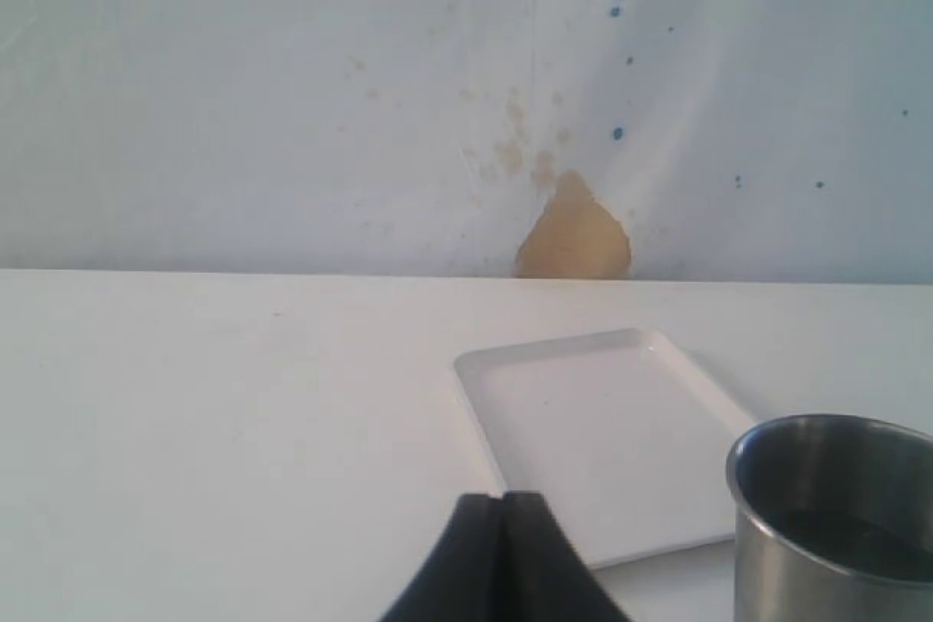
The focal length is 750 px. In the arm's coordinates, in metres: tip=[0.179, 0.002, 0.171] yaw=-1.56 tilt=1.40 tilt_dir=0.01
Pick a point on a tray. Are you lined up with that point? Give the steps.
Tray: pixel (605, 435)
Where the gripper would land, going straight down: below the image
Gap right in the image ≈ 0.078 m
Gap up in the image ≈ 0.319 m
Image right, in the arm's axes = (cos(yaw), sin(yaw)) = (cos(-1.56), sin(-1.56)) = (0.011, -1.000)
Image up, in the arm's axes = (-sin(yaw), cos(yaw)) = (1.000, 0.011)
Move = gap right · image right + gap up · image up = 0.078 · (0.011, -1.000) + 0.319 · (1.000, 0.011) = (0.320, -0.074) m
New position = tip + move = (0.179, 0.002) + (0.320, -0.074) = (0.499, -0.072) m
Length of the move = √(0.320² + (-0.074)²) = 0.328 m
Lined up (within 0.02 m)? 0.328 ≥ 0.02, so no
